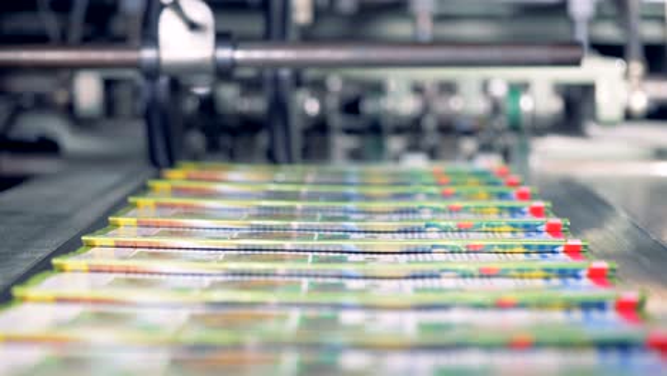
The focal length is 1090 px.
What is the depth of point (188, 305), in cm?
73.8
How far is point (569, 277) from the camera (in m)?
0.78
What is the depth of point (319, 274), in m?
0.78
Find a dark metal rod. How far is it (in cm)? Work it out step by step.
Position in the image: (404, 56)
Opposite edges: (233, 53), (580, 53)
Span in the image = 580 − 233 = 347 px
Real span ≈ 29.0 cm
Distance from the camera = focal length × real span / span in the image = 1090 × 29.0 / 347 = 91.1 cm
